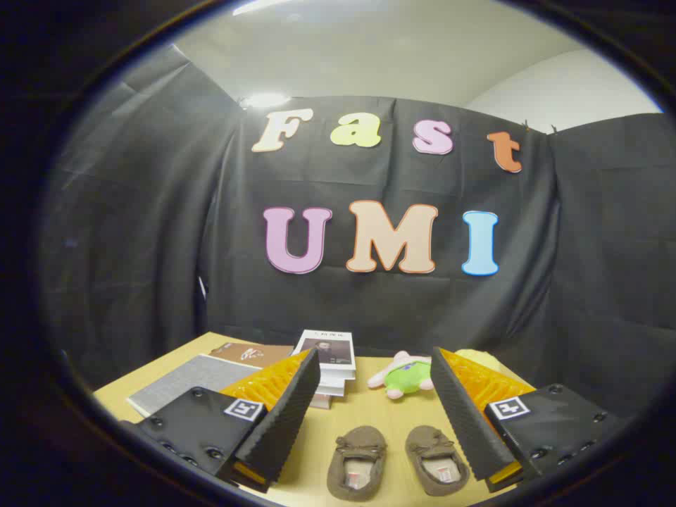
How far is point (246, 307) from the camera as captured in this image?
105.0 centimetres

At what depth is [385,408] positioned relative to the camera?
1.406ft

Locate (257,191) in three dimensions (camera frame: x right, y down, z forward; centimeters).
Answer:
(-41.6, -35.1, 108.0)

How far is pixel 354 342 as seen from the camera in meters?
0.943

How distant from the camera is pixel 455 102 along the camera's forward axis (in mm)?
1467

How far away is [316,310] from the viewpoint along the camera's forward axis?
98.9 centimetres

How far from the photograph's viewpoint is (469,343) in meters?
0.817

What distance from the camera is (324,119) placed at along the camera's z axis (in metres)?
1.054

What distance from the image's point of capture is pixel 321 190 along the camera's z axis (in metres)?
1.020

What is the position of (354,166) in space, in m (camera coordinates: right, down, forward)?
(0.062, -0.462, 1.001)

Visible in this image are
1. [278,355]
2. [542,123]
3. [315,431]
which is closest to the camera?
[315,431]

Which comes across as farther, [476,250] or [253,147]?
[253,147]

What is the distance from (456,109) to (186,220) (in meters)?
1.625

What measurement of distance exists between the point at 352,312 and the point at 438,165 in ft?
2.831

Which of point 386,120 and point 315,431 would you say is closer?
point 315,431

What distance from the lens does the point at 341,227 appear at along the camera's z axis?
0.992 metres

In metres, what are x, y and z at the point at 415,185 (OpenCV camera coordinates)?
(0.334, -0.353, 0.946)

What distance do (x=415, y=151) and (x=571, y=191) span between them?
34.76 inches

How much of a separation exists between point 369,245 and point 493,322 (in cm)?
68.6

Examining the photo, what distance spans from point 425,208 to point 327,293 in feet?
1.973

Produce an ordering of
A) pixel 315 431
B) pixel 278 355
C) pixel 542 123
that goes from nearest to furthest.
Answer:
pixel 315 431
pixel 278 355
pixel 542 123

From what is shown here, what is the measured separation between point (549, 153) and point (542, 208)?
483 mm

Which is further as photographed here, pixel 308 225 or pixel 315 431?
pixel 308 225
